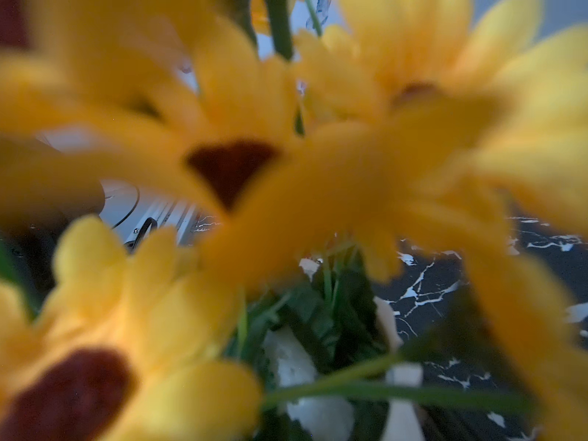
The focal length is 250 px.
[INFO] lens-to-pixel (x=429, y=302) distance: 177 millimetres
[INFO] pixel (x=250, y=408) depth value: 64 millimetres
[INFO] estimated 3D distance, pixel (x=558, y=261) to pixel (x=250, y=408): 230 millimetres
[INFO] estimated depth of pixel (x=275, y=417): 63 millimetres
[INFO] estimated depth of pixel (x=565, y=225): 69 millimetres
